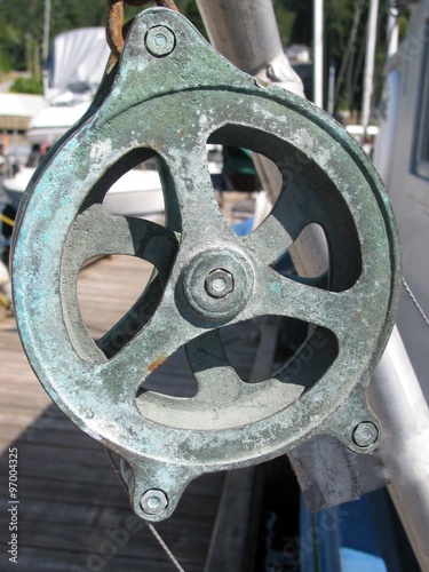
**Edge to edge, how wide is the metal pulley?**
about 8.8 in

